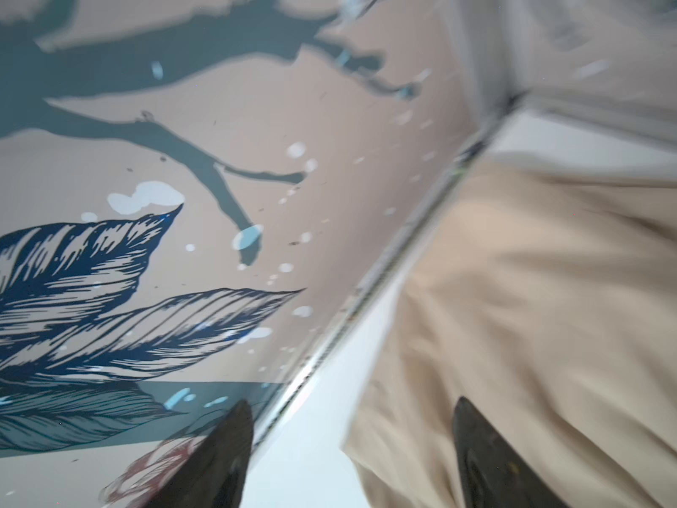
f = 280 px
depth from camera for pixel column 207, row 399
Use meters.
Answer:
approx. 0.356 meters
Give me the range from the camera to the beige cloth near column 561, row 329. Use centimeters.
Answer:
approx. 18.2 centimeters
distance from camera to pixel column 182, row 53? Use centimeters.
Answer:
approx. 18.3 centimeters
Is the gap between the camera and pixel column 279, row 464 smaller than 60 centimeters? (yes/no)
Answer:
yes
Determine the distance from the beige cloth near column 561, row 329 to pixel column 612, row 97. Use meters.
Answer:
approx. 0.226 meters
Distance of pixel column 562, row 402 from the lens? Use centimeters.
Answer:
approx. 17.3 centimeters
